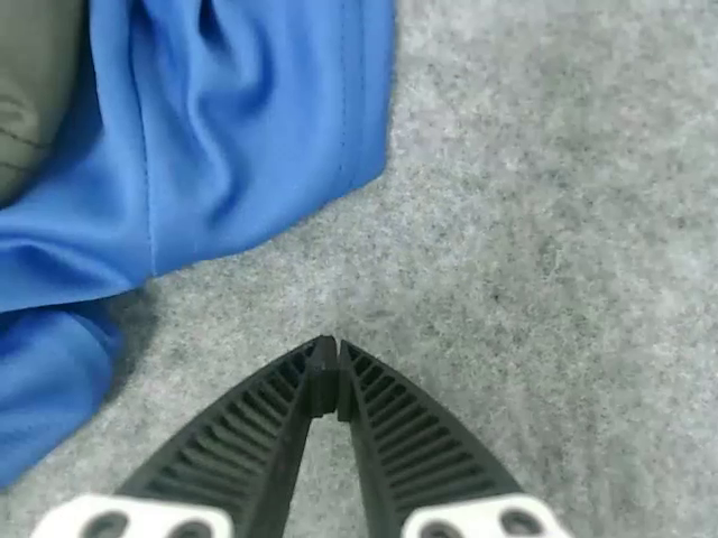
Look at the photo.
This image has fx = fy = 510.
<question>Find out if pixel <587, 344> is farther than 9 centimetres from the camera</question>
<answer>Yes</answer>
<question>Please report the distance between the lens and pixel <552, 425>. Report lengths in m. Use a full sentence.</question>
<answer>The distance from the camera to pixel <552, 425> is 0.133 metres.</answer>
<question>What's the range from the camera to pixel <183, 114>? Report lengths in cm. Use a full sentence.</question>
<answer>Along the camera's viewing axis, pixel <183, 114> is 13.7 centimetres out.</answer>
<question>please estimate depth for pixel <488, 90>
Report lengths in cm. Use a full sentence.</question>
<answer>Pixel <488, 90> has a depth from the camera of 14.3 centimetres.</answer>
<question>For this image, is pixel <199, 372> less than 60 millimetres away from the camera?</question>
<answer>No</answer>
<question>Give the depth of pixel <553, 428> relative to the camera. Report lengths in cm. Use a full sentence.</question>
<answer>From the viewpoint of this photo, pixel <553, 428> is 13.3 centimetres away.</answer>
